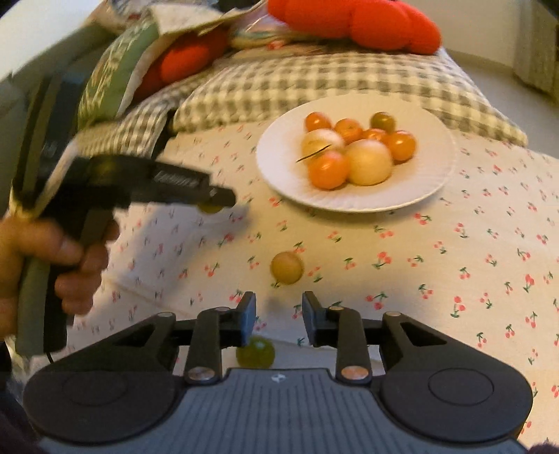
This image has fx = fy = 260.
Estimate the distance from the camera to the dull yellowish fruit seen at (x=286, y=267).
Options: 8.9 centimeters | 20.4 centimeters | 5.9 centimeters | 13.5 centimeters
20.4 centimeters
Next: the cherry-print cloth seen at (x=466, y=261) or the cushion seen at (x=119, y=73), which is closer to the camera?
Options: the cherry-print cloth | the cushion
the cherry-print cloth
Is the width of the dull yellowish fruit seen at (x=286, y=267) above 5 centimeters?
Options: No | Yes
No
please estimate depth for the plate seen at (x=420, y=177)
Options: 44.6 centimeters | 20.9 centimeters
20.9 centimeters
